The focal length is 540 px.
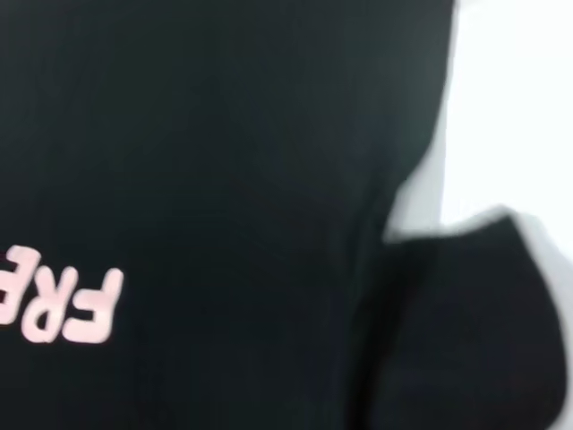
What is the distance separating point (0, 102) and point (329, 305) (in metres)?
0.353

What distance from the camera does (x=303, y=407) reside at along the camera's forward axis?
0.274m

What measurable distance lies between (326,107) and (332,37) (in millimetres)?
55

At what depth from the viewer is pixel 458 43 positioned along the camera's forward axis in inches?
12.91

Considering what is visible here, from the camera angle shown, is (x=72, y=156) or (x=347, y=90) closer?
(x=347, y=90)

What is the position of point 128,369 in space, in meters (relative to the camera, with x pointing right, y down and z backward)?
(-0.095, 0.090, -0.319)

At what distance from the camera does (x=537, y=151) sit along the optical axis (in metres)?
0.284

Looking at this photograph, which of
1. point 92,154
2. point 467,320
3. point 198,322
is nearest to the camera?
point 467,320

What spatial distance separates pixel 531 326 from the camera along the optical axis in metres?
0.251

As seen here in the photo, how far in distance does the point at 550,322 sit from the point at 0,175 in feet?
1.308

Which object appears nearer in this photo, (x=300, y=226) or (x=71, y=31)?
(x=300, y=226)

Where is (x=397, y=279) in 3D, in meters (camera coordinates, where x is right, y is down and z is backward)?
(0.055, 0.033, -0.283)

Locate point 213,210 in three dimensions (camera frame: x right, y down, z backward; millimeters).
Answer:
(-50, -4, -343)

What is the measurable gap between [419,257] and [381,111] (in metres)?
0.096

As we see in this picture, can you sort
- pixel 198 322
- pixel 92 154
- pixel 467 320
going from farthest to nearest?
pixel 92 154 > pixel 198 322 > pixel 467 320

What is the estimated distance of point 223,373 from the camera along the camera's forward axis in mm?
297

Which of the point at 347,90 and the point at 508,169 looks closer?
the point at 508,169

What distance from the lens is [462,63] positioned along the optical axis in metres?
0.321

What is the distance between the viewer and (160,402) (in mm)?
303

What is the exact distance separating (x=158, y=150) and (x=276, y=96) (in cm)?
9.1

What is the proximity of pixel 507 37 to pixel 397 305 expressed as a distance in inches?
6.71

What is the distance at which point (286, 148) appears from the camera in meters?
0.342

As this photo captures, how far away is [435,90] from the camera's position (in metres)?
0.320
